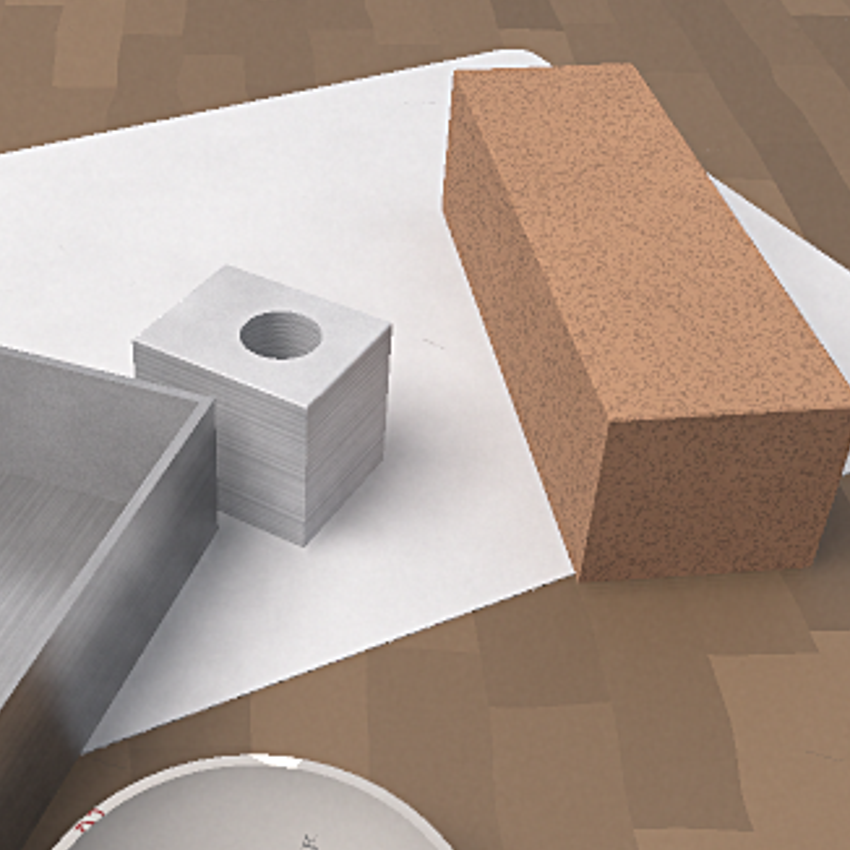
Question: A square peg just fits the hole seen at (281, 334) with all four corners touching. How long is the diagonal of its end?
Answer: 2.5 centimetres

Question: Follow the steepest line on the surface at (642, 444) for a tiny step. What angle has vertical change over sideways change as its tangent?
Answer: 90 degrees

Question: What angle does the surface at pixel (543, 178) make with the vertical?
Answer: 90 degrees

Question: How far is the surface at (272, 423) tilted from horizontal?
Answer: 90 degrees

